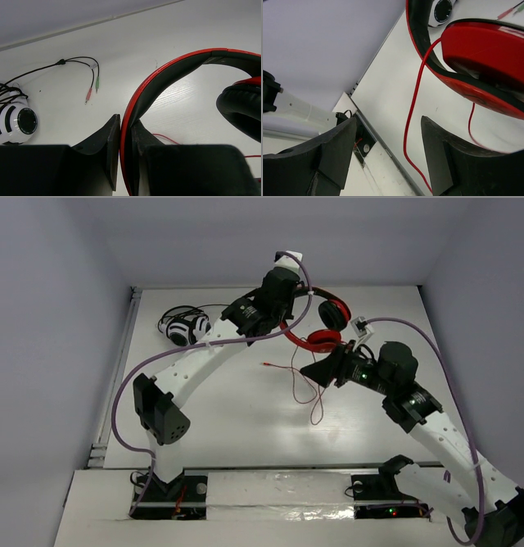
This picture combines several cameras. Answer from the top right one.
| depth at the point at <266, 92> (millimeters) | 336 |
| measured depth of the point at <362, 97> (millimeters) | 703 |
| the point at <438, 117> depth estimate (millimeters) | 428 |
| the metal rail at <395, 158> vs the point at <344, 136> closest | point at <344, 136> |
